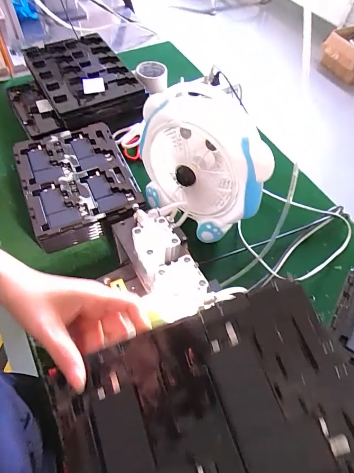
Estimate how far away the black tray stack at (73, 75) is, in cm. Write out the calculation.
Opposite edges: (23, 50), (141, 109)
Actual size ≈ 36.2 cm
Apparent size = √((141 - 23)² + (109 - 50)²) = 132 px
Focal length ≈ 320 px
Depth = focal length · actual size / apparent size = 320 · 36.2 / 132 = 87.8 cm
